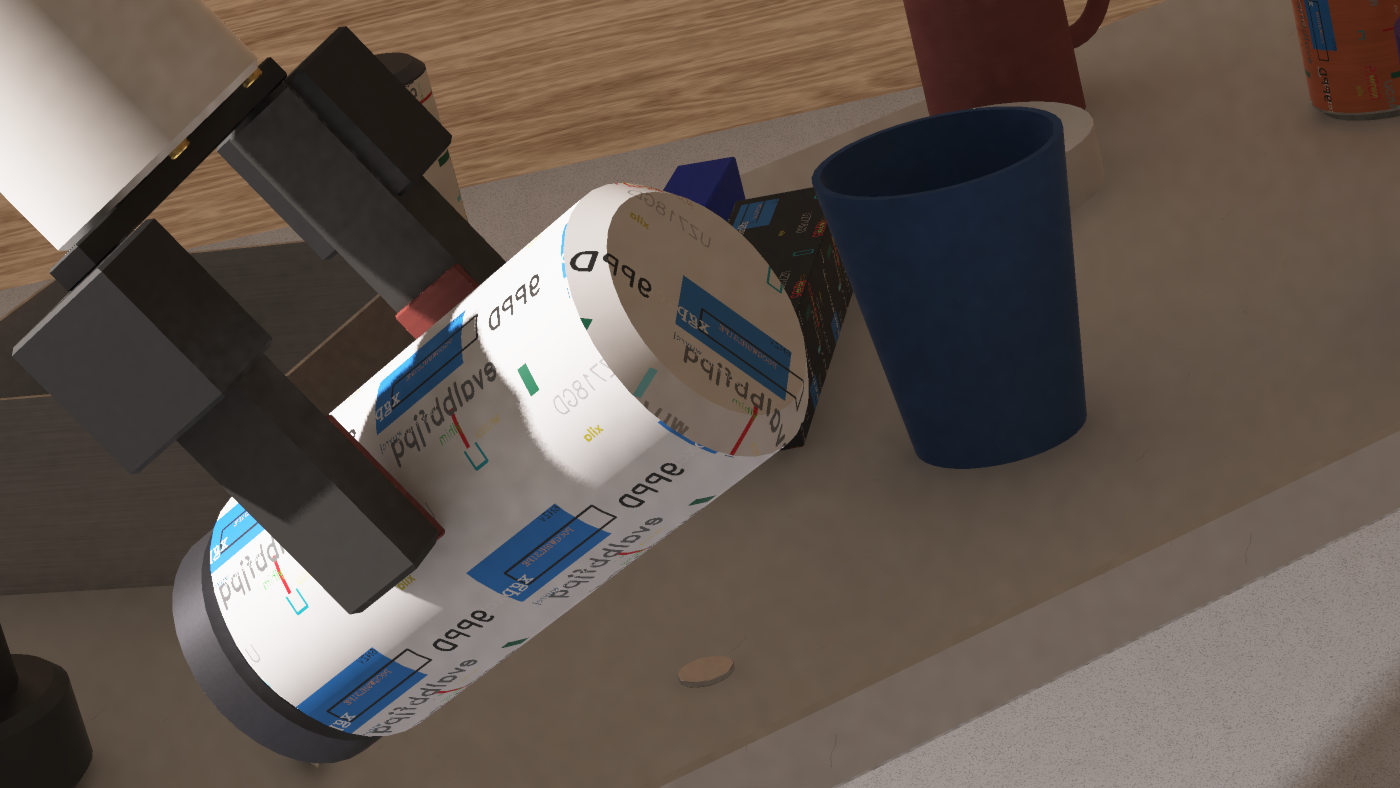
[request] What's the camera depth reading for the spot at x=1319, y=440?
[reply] Roughly 1.29 meters.
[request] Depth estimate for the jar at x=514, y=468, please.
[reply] Roughly 0.76 meters.
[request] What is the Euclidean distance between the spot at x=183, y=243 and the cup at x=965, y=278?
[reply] Roughly 3.29 meters.
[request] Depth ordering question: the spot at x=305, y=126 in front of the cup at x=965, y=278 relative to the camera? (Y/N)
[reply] Y.
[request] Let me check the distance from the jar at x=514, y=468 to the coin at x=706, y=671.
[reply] Roughly 0.47 meters.
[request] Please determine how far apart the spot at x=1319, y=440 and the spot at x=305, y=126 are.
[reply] Roughly 0.55 meters.
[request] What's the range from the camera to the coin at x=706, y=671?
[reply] Roughly 1.22 meters.
